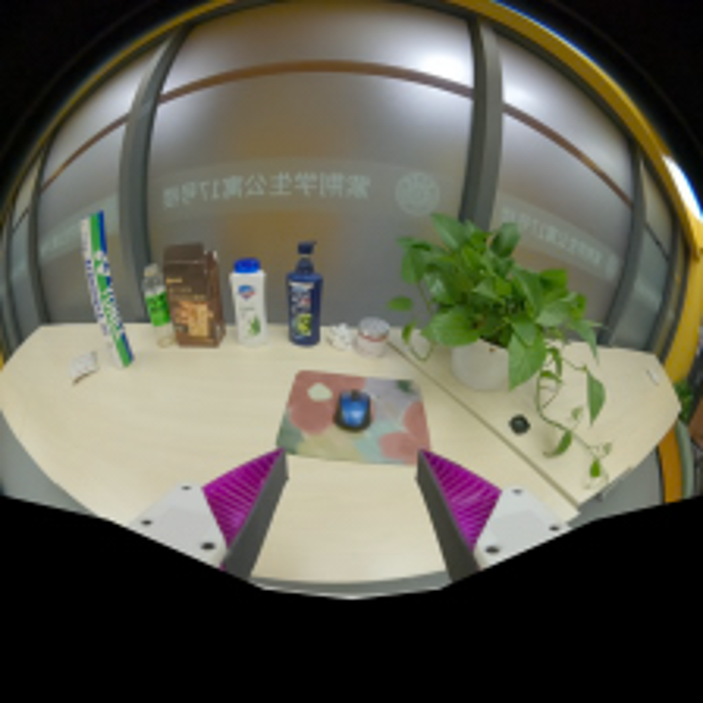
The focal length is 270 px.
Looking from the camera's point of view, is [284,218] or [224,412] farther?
[284,218]

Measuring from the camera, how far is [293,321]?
61.2 centimetres

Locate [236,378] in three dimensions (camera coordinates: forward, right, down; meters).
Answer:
(0.532, -0.237, 0.057)

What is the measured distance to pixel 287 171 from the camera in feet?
1.889

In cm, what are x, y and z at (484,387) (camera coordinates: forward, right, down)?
(55.7, 29.5, 8.2)

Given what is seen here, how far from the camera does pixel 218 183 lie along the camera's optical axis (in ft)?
1.863

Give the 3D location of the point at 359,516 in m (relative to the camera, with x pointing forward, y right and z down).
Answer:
(0.329, 0.010, 0.228)

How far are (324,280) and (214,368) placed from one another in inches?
15.14

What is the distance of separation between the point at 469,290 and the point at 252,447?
46.3 centimetres

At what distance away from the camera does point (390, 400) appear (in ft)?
1.719

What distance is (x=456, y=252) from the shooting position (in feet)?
1.517

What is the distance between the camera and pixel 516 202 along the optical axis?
62.5 centimetres

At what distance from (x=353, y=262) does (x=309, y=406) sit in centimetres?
42.7

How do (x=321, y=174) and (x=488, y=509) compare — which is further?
(x=321, y=174)

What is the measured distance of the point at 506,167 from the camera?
56.4cm

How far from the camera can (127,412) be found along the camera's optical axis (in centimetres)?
40.0

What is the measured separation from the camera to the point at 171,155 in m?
0.486

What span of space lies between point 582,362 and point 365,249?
0.862 metres

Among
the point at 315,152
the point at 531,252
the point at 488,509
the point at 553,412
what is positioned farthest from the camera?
the point at 531,252

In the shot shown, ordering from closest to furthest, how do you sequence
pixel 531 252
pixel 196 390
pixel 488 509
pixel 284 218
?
1. pixel 488 509
2. pixel 196 390
3. pixel 284 218
4. pixel 531 252

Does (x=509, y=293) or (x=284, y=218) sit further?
(x=284, y=218)

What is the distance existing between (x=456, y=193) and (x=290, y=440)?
725mm

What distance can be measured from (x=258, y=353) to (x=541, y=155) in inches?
40.45
